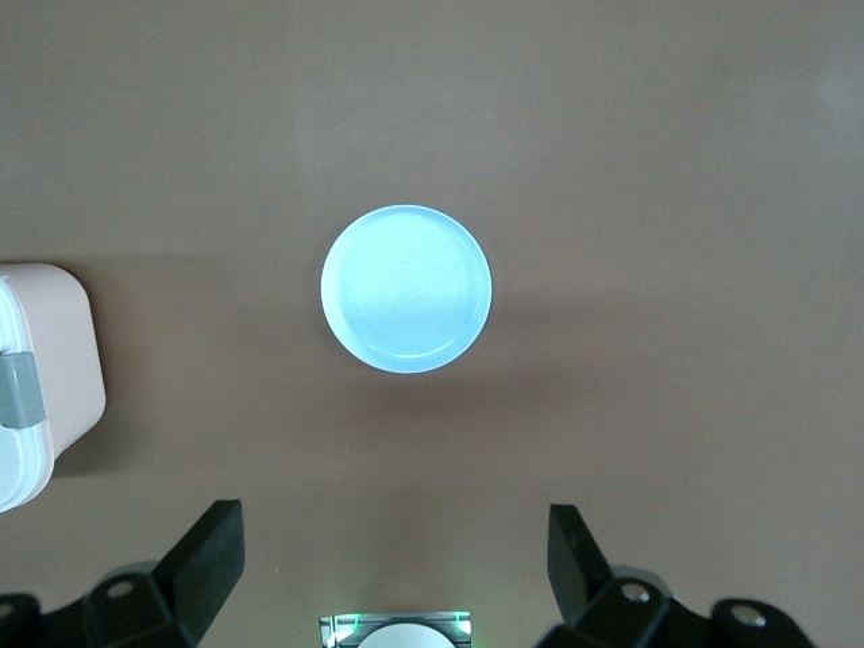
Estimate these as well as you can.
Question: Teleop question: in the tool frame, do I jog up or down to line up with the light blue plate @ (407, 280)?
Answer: Up.

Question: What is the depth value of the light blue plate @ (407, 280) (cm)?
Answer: 57.8 cm.

